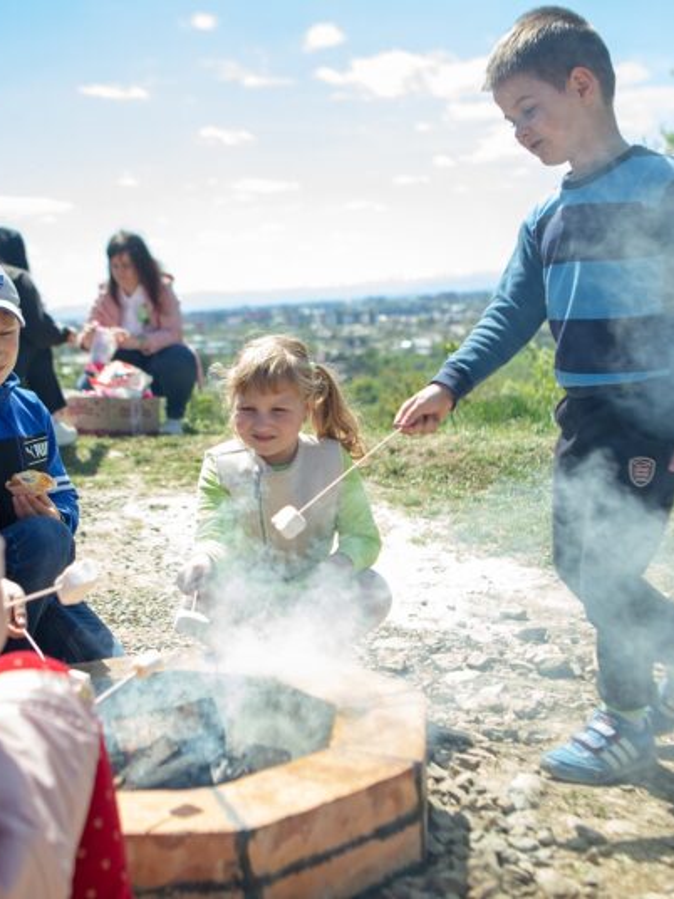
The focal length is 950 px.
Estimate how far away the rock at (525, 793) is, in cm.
250.8
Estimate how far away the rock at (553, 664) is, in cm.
338.0
